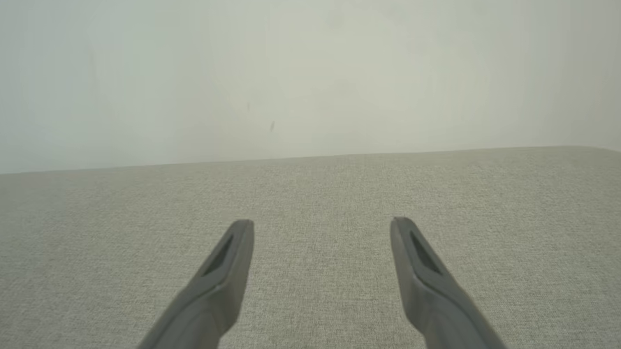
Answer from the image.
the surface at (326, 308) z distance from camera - 210 mm
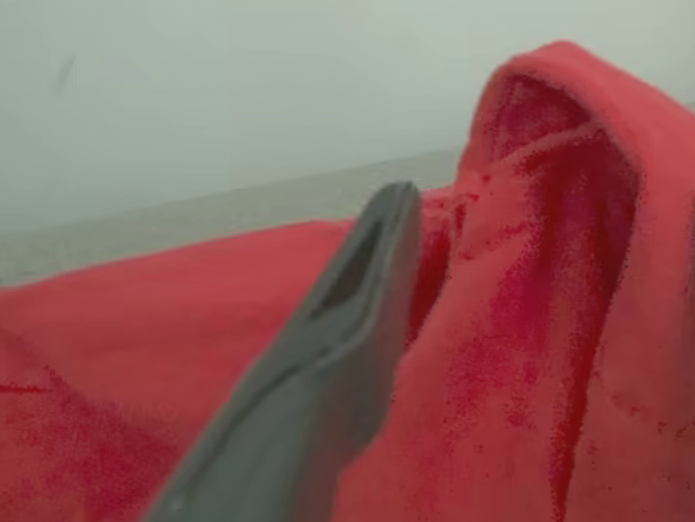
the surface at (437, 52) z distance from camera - 526 mm
